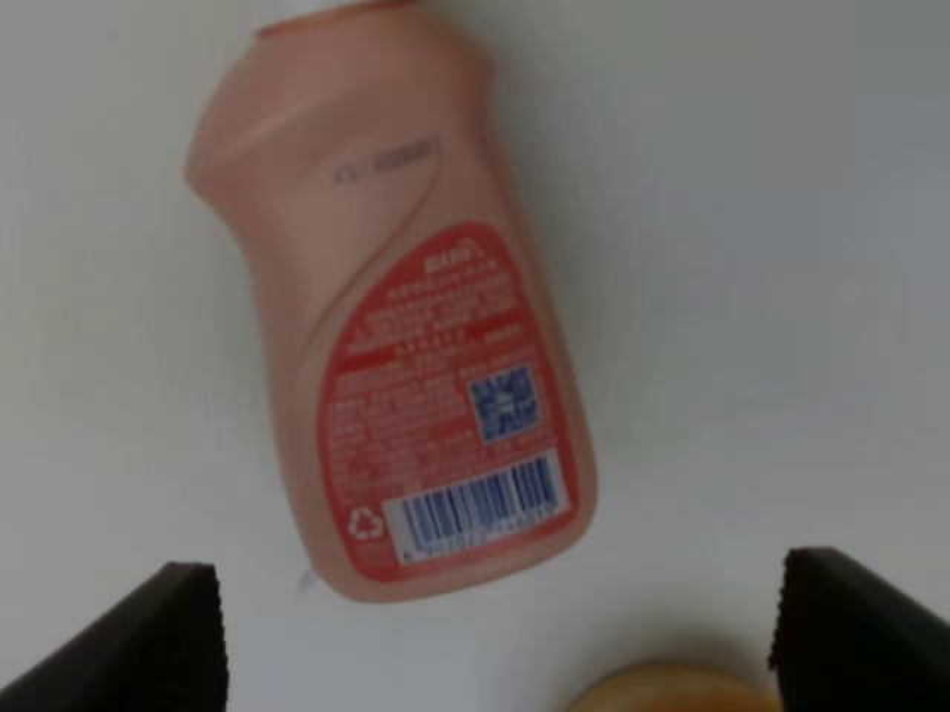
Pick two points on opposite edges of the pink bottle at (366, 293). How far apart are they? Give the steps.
Physical size ~ 4.5 cm
Endpoints: (262, 321), (534, 250)
Size in pixels = sqrt((534 - 262)**2 + (321 - 250)**2) = 281 px
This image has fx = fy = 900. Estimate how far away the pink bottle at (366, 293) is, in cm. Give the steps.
Distance = focal length * physical size / size in pixels = 900 * 4.5 / 281 = 14.4 cm
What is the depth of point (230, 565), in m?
0.189
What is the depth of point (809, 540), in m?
0.207
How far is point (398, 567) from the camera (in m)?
0.148
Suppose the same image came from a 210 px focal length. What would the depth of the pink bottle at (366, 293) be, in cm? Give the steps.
Distance = focal length * physical size / size in pixels = 210 * 4.5 / 281 = 3.4 cm
